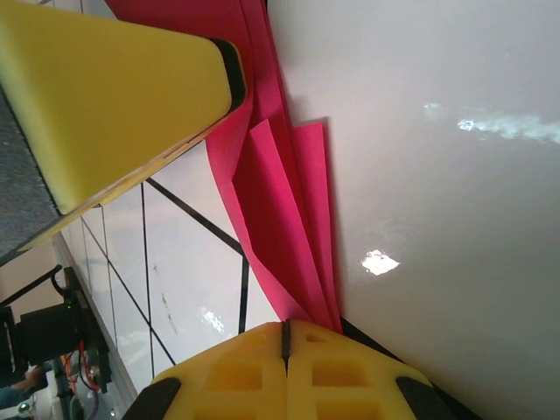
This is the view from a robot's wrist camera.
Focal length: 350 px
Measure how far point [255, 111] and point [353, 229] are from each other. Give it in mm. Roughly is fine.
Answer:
The direct distance between point [255, 111] and point [353, 229] works out to 40 millimetres.
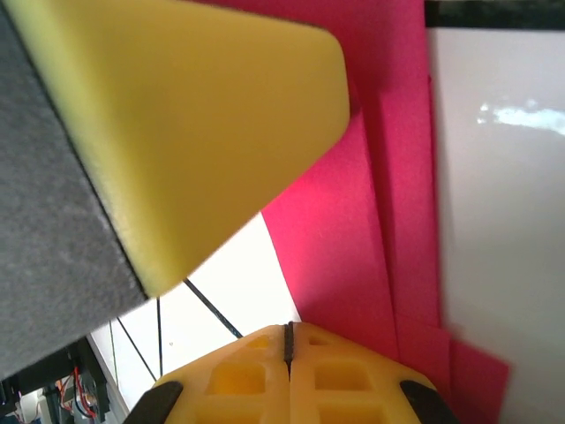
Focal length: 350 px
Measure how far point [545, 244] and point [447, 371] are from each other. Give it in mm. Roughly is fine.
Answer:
The direct distance between point [545, 244] and point [447, 371] works out to 30 millimetres.
